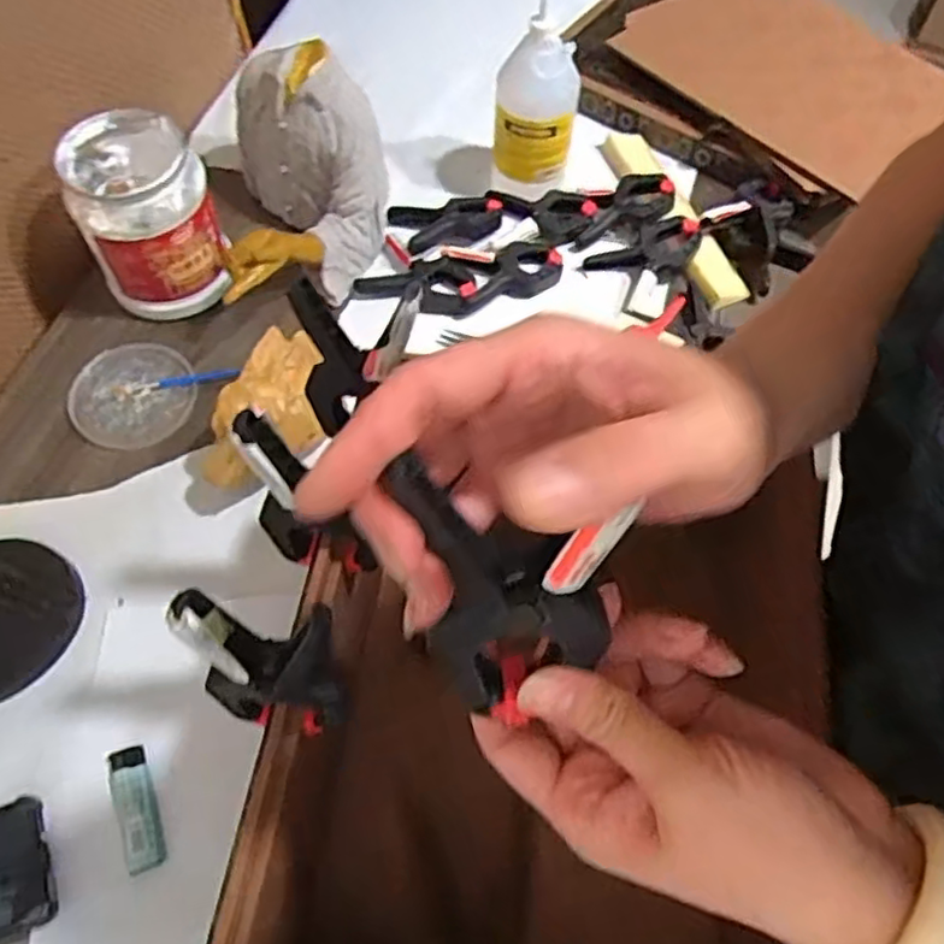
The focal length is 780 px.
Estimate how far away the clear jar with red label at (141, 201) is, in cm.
67.5
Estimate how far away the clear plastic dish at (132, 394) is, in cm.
67.6
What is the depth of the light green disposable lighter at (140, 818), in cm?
51.7
